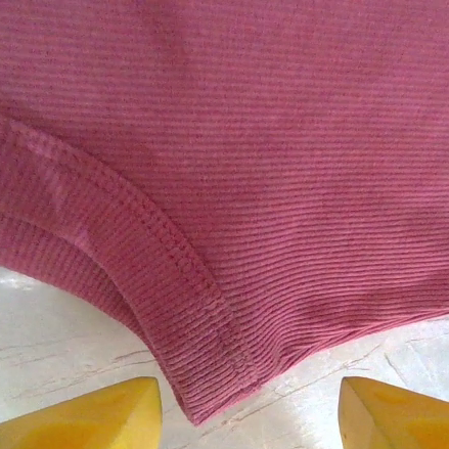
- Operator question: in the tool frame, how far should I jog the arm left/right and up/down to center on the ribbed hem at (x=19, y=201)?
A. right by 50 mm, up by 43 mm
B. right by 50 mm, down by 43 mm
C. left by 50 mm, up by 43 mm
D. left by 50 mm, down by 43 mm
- C. left by 50 mm, up by 43 mm
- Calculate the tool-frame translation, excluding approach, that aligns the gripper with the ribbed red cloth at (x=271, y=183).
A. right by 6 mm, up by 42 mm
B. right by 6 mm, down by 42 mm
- A. right by 6 mm, up by 42 mm
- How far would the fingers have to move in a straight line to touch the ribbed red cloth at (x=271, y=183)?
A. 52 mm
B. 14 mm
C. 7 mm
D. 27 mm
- A. 52 mm
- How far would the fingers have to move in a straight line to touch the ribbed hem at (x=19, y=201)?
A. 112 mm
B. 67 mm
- B. 67 mm
